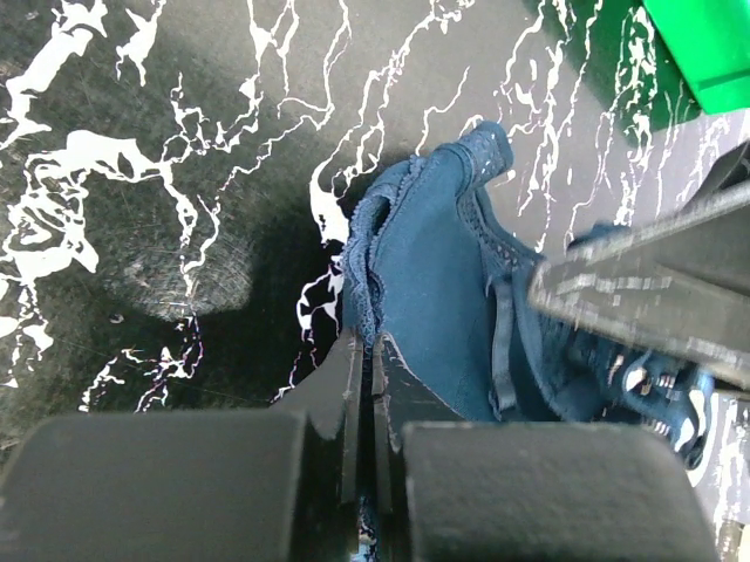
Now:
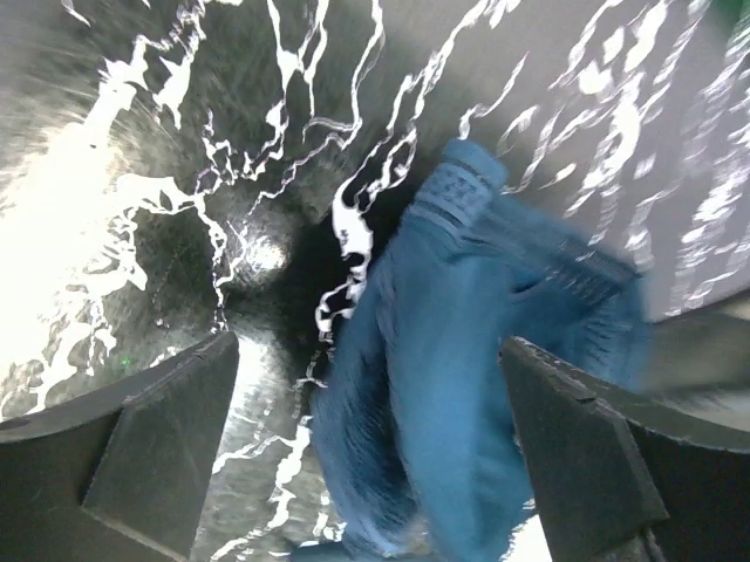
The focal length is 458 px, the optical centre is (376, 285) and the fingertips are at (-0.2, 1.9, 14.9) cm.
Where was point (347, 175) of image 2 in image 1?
[323, 156]
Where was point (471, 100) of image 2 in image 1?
[431, 95]
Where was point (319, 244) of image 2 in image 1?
[297, 228]
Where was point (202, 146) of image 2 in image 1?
[169, 109]
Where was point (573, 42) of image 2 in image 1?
[507, 58]
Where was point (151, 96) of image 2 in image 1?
[113, 47]
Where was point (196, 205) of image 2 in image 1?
[162, 174]
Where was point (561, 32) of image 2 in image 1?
[496, 50]
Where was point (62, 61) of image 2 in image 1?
out of view
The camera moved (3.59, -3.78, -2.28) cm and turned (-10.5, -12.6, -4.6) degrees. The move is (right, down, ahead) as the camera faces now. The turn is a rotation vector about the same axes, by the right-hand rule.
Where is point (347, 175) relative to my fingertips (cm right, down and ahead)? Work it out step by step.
In image 1: (323, 156)
Lens distortion: small
Without the rotation = (323, 156) rotated by (10.5, 12.6, 4.6) degrees = (439, 59)
Parallax in y = 59 - 175 = -116 px
Pixels from centre = 59 - 285 = -226 px
Depth = (focal length · move down - pixels from centre · move ahead) / parallax = (458 · (-3.78) - (-226) · (-2.28)) / (-116) = (-1731.24 - 515.28) / (-116) = -2246.52 / (-116) = 19.4 cm
Right of the camera = (x - centre x) · depth / focal length = (347 - 376) · 19.4 / 458 = -1.2 cm
Down from the camera = (y - centre y) · depth / focal length = (175 - 285) · 19.4 / 458 = -4.7 cm
Offset = (right, down, depth) - fingertips = (-1.2, -4.7, 19.4) - (-0.2, 1.9, 14.9) = (-1.0, -6.6, 4.5) cm
Between the fingers? no
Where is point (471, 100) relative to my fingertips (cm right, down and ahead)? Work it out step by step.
In image 1: (431, 95)
Lens distortion: small
Without the rotation = (431, 95) rotated by (10.5, 12.6, 4.6) degrees = (572, -18)
Parallax in y = -18 - 100 = -118 px
Pixels from centre = -18 - 285 = -303 px
Depth = (focal length · move down - pixels from centre · move ahead) / parallax = (458 · (-3.78) - (-303) · (-2.28)) / (-118) = (-1731.24 - 690.84) / (-118) = -2422.08 / (-118) = 20.5 cm
Right of the camera = (x - centre x) · depth / focal length = (471 - 376) · 20.5 / 458 = 4.3 cm
Down from the camera = (y - centre y) · depth / focal length = (100 - 285) · 20.5 / 458 = -8.3 cm
Offset = (right, down, depth) - fingertips = (4.3, -8.3, 20.5) - (-0.2, 1.9, 14.9) = (4.5, -10.2, 5.6) cm
Between the fingers? no
